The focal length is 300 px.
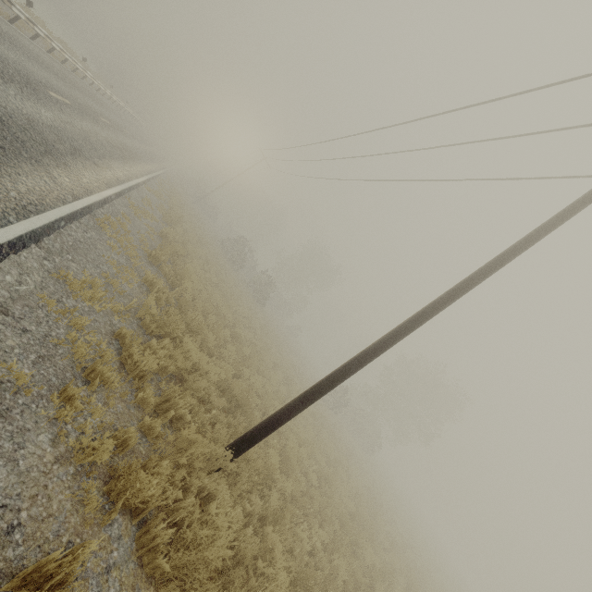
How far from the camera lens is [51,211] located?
18.9 feet

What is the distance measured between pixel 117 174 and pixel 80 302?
9879mm

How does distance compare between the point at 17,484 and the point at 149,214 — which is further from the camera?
the point at 149,214

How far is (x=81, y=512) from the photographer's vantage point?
9.62ft

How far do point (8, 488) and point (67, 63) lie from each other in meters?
30.0

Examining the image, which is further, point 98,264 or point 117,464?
point 98,264

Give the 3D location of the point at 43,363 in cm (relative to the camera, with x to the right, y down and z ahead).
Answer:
(-309, 83, 362)

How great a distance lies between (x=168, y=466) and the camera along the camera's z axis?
3.91 meters

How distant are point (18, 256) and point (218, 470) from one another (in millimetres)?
4722

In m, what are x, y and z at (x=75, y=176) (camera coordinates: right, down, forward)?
(-5.92, -3.22, 7.95)

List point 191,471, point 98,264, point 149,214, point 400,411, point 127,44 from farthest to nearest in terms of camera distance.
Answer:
point 127,44 → point 400,411 → point 149,214 → point 98,264 → point 191,471

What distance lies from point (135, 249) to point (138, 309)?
10.7 feet

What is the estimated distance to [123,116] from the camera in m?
31.3

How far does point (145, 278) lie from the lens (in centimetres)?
800

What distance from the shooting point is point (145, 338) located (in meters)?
6.25

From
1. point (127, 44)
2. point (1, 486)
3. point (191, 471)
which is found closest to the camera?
point (1, 486)

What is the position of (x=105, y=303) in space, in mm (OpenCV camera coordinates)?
(-3670, 152, 5715)

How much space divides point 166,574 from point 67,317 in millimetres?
3645

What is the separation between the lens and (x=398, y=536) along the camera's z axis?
51.6 ft

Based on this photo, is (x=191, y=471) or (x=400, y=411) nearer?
(x=191, y=471)
